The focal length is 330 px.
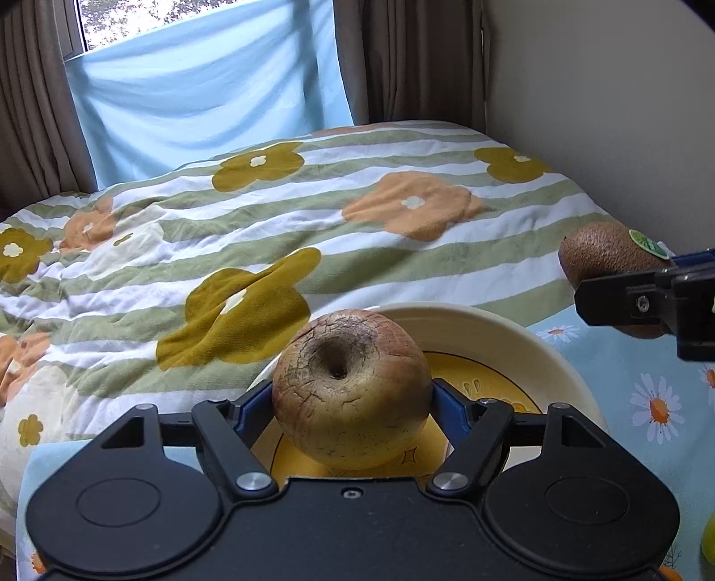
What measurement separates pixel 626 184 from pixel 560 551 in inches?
39.28

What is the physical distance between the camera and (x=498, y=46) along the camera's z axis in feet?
2.788

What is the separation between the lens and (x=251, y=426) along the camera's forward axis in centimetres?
11.1

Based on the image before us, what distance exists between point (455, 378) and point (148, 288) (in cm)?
61.7

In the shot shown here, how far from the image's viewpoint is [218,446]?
0.242 feet

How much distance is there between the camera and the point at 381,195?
27.47 inches

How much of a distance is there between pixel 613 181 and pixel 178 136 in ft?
5.059

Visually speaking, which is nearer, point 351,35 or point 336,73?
point 351,35

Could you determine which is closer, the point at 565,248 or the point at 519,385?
the point at 565,248

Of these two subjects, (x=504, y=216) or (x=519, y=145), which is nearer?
(x=504, y=216)

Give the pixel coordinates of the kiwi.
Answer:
(603, 259)

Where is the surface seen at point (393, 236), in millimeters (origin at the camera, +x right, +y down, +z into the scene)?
(71, -129, 572)

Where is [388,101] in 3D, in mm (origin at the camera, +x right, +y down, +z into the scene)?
(142, -824, 1132)

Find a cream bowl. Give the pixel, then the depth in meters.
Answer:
(527,339), 0.175 meters

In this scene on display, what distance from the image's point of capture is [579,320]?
0.234 m

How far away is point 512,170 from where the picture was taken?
0.751 meters

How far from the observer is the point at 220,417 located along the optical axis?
8.9cm

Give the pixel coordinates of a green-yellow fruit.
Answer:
(708, 536)

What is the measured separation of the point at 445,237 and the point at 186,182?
0.721m

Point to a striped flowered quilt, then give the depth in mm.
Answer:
(312, 214), 677 mm

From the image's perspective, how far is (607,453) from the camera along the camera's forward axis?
59 millimetres

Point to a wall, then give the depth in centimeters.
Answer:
(603,111), 59.7 centimeters

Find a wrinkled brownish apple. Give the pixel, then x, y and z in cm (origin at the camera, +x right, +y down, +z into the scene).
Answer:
(351,386), at (0.0, 2.8, 11.9)
